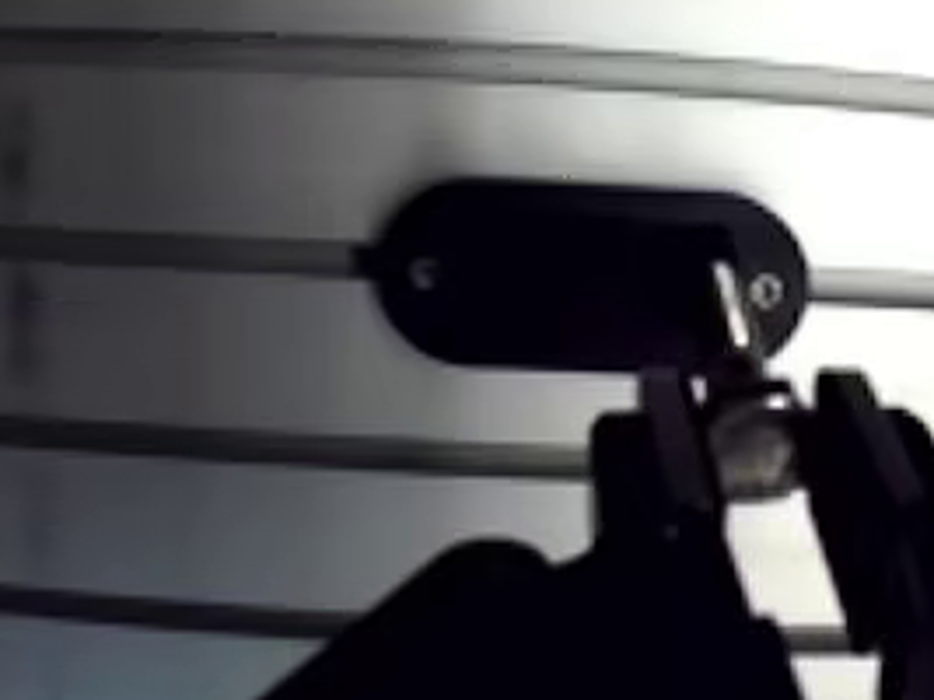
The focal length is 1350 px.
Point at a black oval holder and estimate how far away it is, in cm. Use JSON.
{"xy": [536, 278], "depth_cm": 31.8}
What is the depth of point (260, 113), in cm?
31.7
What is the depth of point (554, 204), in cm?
31.6
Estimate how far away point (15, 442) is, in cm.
33.5
